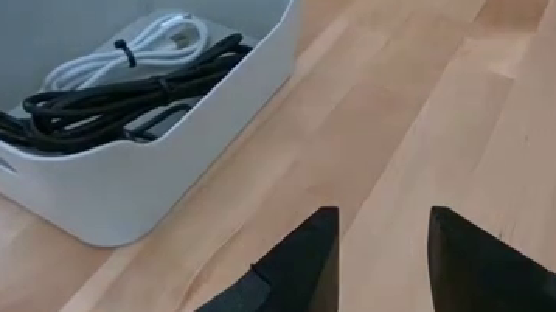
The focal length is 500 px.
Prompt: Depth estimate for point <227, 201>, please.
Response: 29.3 centimeters.

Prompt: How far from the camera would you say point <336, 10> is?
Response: 42.0 centimeters.

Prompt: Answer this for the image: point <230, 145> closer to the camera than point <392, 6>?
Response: Yes.

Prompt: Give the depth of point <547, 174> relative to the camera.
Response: 30.2 centimeters.

